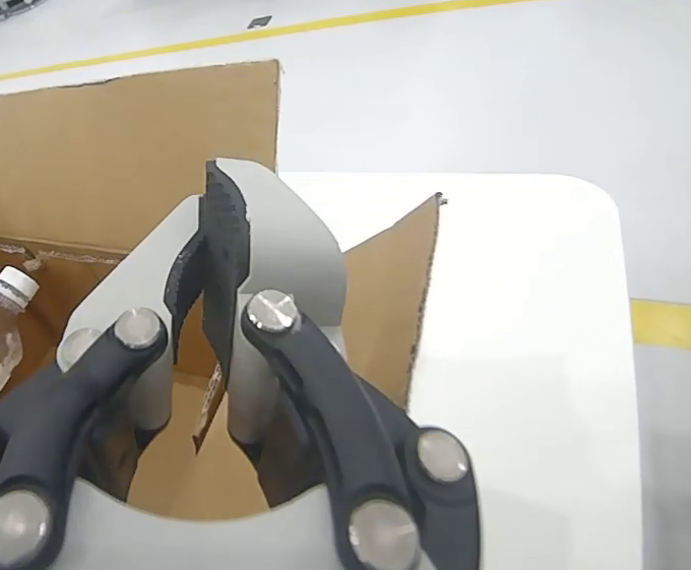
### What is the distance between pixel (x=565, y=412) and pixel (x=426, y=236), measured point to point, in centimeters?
24.9 centimeters

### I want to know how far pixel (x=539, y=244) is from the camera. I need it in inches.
17.8 inches

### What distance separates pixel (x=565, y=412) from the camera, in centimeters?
37.2 centimeters

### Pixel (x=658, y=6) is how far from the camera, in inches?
65.8 inches

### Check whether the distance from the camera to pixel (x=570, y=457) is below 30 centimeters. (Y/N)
N

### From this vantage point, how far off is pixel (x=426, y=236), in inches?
6.8 inches

